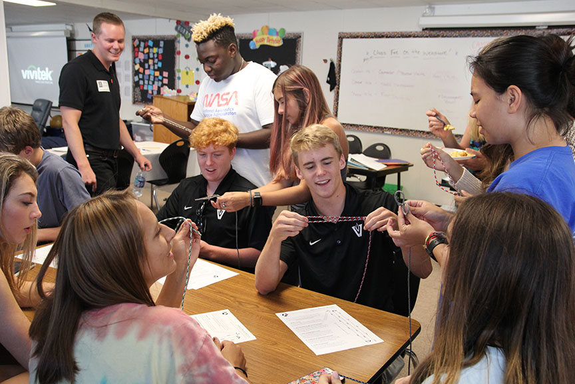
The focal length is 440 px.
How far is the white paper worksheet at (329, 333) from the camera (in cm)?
148.2
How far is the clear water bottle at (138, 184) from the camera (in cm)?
378.1
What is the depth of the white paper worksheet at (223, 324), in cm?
150.0
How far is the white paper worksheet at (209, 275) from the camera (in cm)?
193.3
